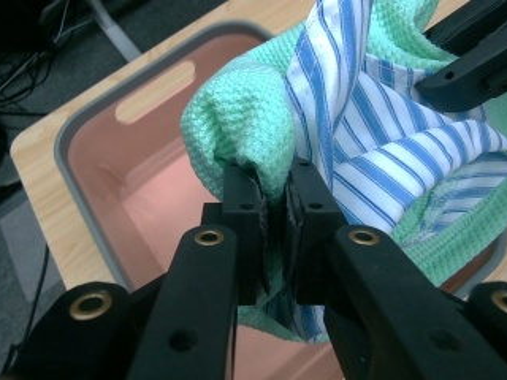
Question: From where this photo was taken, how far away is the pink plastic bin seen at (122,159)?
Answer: about 32.7 cm

